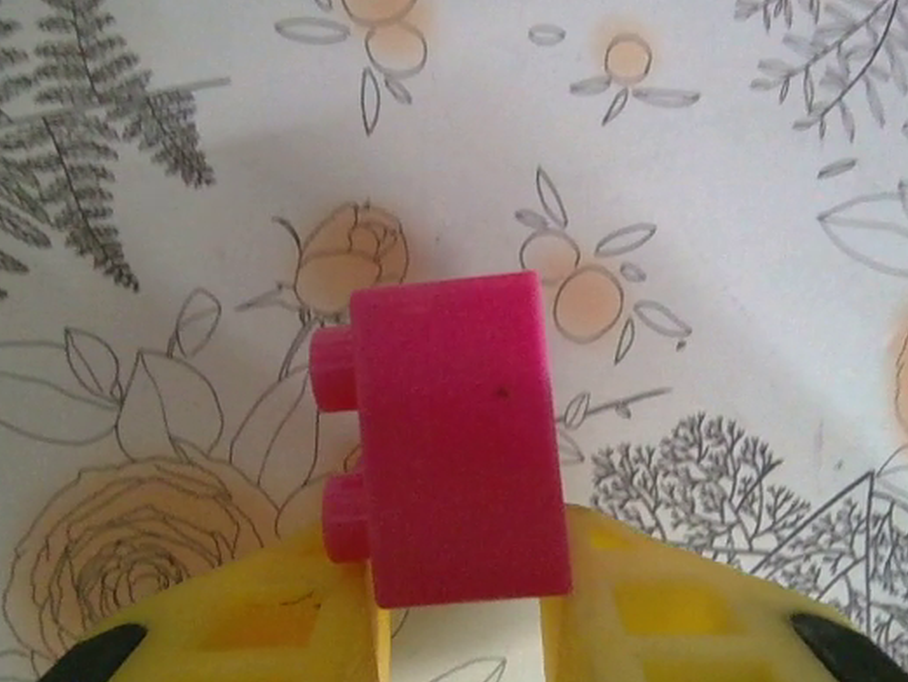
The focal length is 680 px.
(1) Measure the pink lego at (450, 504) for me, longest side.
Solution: 31 mm
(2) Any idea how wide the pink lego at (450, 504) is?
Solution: 19 mm
